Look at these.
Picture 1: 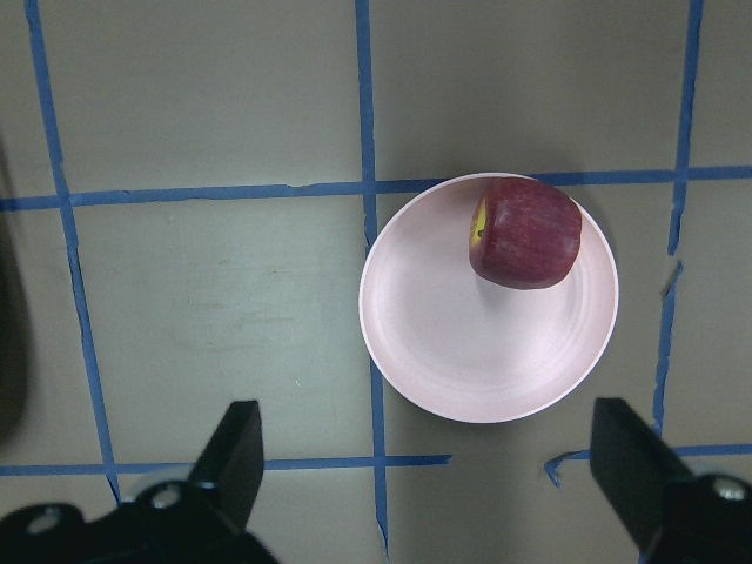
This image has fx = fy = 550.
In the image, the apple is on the right.
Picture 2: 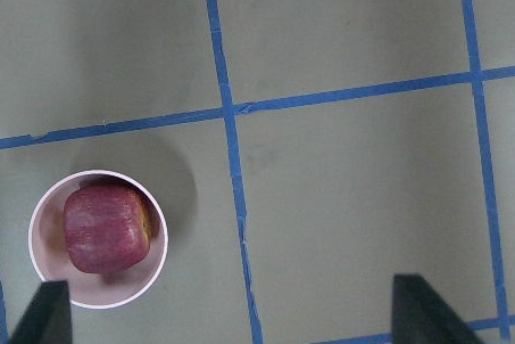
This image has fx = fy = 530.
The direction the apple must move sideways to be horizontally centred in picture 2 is right.
